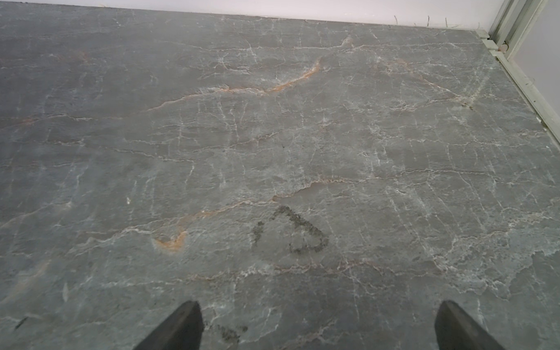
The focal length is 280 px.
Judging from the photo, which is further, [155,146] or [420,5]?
[420,5]

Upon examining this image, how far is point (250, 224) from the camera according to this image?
7.61 inches

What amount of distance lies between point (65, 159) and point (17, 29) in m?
0.249

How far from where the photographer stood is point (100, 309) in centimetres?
17.0

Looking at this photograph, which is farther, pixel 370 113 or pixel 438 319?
pixel 370 113

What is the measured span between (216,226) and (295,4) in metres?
0.303

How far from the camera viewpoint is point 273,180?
0.214m

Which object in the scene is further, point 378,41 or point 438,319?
point 378,41

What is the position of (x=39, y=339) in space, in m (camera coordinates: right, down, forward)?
(-0.122, 0.078, 0.164)

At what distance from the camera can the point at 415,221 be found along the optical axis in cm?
18.5

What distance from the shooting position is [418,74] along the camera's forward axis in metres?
0.287

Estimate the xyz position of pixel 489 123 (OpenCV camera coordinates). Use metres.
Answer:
(0.201, -0.045, 0.238)

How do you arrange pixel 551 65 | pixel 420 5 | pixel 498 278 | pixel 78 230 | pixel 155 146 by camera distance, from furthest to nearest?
1. pixel 420 5
2. pixel 551 65
3. pixel 155 146
4. pixel 78 230
5. pixel 498 278

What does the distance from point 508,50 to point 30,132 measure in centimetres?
52.2

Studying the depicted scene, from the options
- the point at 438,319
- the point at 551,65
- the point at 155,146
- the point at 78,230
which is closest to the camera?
the point at 438,319

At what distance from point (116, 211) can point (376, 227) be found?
0.586ft

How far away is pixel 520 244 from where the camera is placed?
17.0 centimetres

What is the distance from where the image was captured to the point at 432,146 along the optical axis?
22.5 centimetres

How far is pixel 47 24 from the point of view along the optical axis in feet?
1.233

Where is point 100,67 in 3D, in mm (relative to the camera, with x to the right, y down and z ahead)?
(-186, -107, 314)

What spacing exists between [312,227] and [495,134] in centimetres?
19.2

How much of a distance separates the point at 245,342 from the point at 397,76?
27.0 cm

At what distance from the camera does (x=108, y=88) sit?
11.46 inches
